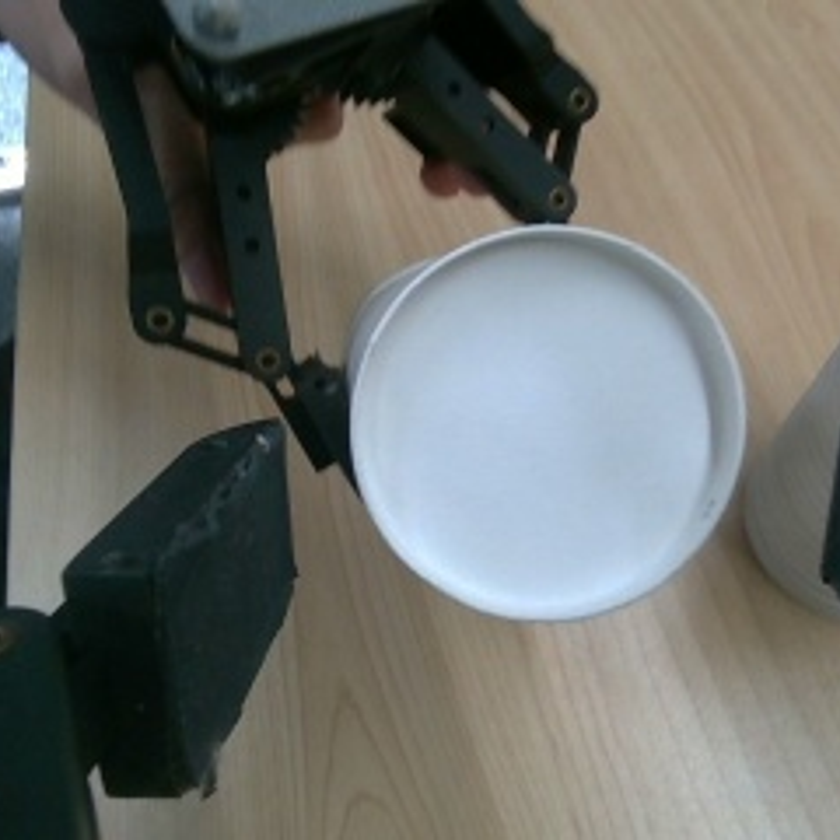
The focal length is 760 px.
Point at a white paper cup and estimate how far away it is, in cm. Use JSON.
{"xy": [547, 414], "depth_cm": 15.1}
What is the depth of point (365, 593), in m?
0.247
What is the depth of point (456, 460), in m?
0.149
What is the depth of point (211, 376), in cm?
28.8
